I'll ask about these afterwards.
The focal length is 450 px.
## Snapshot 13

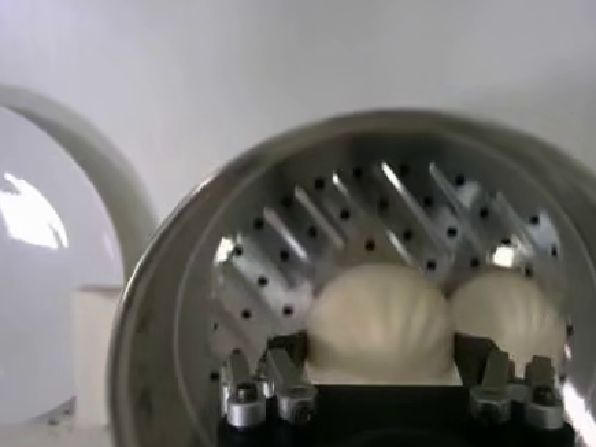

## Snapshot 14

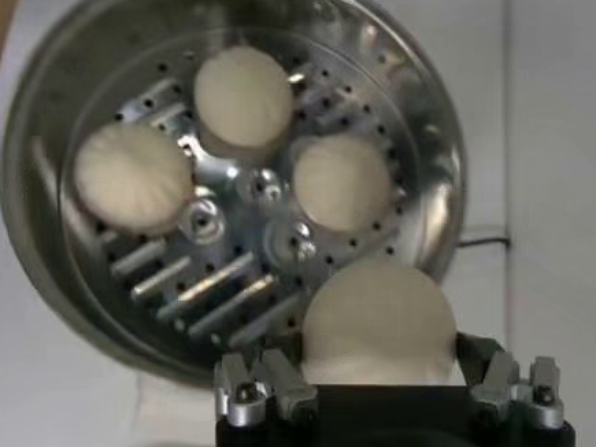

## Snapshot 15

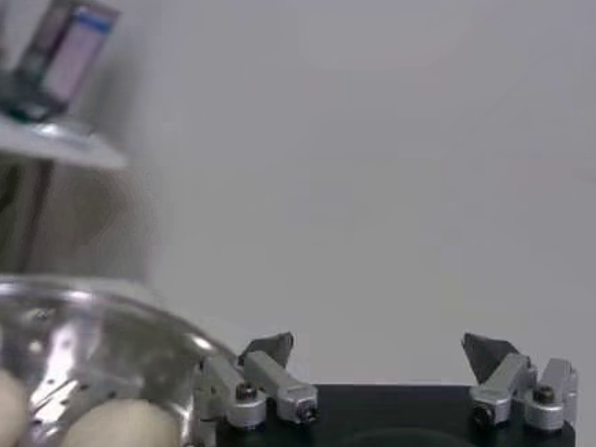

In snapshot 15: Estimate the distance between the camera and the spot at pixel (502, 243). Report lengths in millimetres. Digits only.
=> 388
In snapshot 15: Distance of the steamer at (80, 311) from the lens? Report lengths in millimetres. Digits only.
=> 399
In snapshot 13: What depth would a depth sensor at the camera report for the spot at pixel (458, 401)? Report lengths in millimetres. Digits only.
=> 150
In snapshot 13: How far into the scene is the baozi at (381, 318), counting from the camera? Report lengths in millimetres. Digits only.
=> 221
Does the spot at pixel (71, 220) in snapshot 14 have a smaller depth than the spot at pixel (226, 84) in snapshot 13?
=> yes
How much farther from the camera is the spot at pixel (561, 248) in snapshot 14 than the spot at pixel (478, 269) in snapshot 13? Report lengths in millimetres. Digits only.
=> 151
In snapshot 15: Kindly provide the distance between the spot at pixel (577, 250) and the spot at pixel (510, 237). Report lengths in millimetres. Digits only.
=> 57
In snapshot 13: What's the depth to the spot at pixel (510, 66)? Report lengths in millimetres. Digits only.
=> 387
